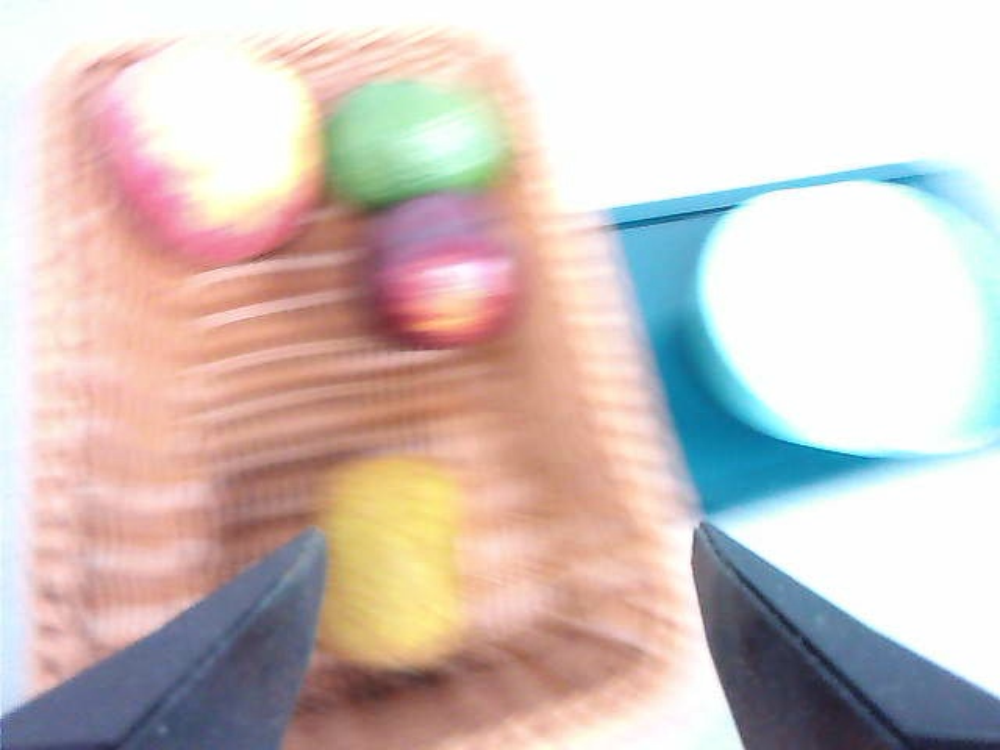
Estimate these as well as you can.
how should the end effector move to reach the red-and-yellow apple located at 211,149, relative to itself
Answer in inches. 4.2 in to the left; 2.3 in up; 6.1 in forward.
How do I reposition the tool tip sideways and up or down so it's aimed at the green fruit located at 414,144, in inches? 1.5 in to the left; 2.3 in up.
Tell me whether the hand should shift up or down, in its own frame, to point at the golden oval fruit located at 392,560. Down.
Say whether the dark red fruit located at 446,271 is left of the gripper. Yes.
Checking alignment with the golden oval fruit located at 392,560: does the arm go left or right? Left.
